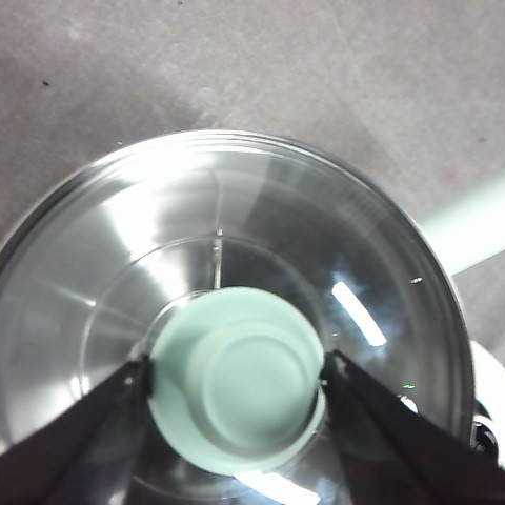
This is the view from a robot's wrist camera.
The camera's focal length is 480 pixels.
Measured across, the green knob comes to 1.7 inches.
